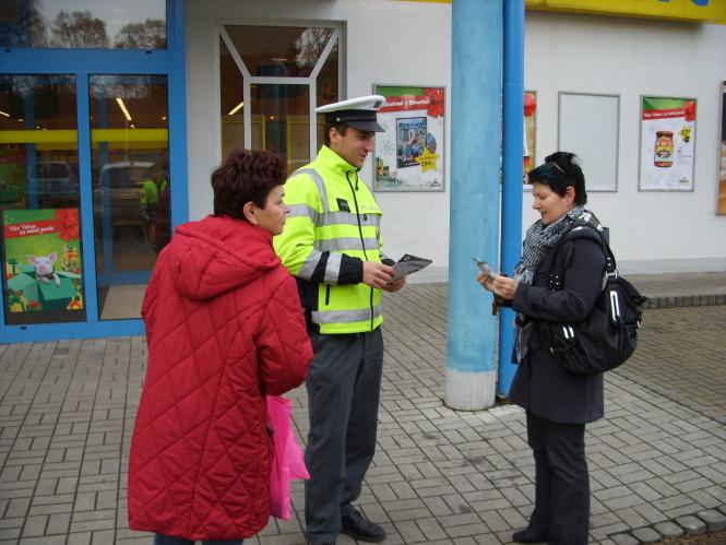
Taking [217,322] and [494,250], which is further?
[494,250]

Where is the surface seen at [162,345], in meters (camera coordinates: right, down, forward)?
(-0.64, 0.23, 2.46)

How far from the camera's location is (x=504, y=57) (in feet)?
17.6

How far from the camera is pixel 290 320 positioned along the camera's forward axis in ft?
8.05

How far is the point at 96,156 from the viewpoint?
7.58 metres

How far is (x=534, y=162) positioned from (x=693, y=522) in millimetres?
7423

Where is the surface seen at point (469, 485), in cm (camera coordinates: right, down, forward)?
(60, 119, 432)

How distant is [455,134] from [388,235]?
4.76 m

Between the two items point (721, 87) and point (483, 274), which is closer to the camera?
point (483, 274)

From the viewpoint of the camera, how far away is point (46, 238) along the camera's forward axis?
7552 mm

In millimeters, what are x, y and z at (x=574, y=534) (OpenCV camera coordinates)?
(918, 1136, 3339)

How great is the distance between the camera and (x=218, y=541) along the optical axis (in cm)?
247

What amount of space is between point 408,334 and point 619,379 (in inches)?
86.3

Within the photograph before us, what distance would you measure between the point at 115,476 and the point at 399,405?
6.92 feet

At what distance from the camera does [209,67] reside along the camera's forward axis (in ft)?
30.5

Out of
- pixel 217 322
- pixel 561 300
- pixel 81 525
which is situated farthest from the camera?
pixel 81 525

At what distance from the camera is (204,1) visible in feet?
30.3

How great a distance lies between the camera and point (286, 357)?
2.44 m

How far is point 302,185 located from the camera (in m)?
3.32

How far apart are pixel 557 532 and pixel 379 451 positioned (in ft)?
5.31

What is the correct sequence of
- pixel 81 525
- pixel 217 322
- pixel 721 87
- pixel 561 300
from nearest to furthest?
pixel 217 322 → pixel 561 300 → pixel 81 525 → pixel 721 87

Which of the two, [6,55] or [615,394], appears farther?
[6,55]

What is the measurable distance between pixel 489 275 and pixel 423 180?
690 cm
